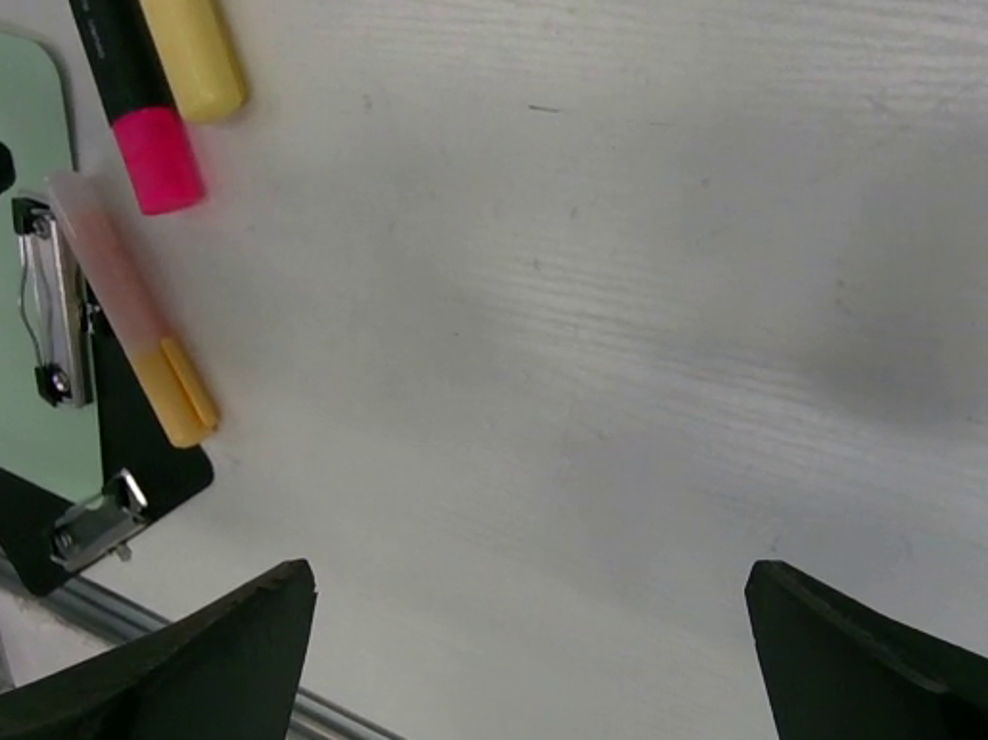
> How wide do my fingers need to spread to hold the yellow highlighter at (175, 392), in inches?
0.8 inches
> I'd like the real length of the yellow highlighter at (175, 392), please. Measure in inches.
4.7 inches
> distance camera the yellow highlighter at (175, 392)
Measure in inches.
12.2 inches
> To pick up the pink cap at (150, 135), how wide is it across, in inches?
1.0 inches
> What distance separates the pink cap at (150, 135) from the camera, in inches?
10.5 inches
